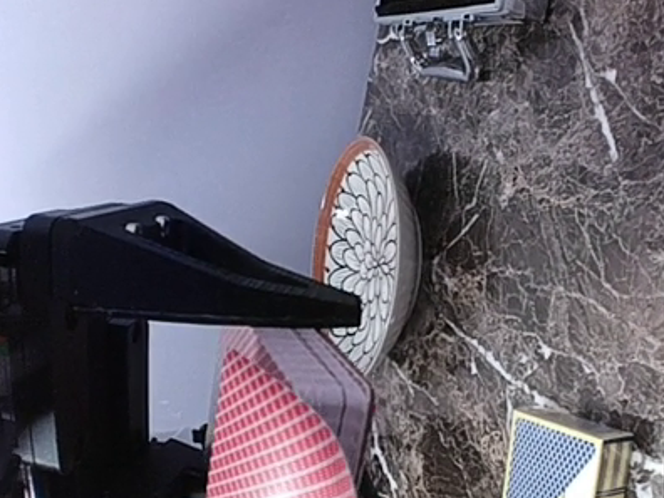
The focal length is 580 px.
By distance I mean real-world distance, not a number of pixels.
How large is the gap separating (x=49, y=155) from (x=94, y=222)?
497 millimetres

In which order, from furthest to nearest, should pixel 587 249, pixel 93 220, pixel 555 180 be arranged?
pixel 555 180, pixel 587 249, pixel 93 220

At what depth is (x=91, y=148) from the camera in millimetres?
565

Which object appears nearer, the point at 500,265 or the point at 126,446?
the point at 126,446

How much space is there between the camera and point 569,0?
0.270 meters

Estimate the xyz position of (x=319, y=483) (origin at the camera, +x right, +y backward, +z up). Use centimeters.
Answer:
(-0.2, -9.2, -4.0)

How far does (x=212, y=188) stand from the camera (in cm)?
61.2

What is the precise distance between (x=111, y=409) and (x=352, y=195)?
36.9 cm

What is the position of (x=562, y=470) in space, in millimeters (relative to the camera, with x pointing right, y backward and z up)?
(100, -221, -94)

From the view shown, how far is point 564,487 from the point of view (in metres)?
0.218

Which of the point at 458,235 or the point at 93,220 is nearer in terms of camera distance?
the point at 93,220

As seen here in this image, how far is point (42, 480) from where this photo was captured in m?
0.141

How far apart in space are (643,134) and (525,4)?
0.353 feet

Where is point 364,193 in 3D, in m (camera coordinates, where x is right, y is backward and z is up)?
(0.028, -0.500, 0.048)

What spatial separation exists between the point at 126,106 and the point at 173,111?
0.050m

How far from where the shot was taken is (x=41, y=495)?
14.3 cm

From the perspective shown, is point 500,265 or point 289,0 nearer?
point 500,265

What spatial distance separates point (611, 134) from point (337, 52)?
403 mm

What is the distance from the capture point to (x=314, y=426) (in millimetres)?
98

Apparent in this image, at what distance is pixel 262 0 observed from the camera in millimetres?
554

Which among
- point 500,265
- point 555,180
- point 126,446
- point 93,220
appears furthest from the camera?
point 500,265

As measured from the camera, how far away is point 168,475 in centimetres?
17.9

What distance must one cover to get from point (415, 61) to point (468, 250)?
16.3 cm
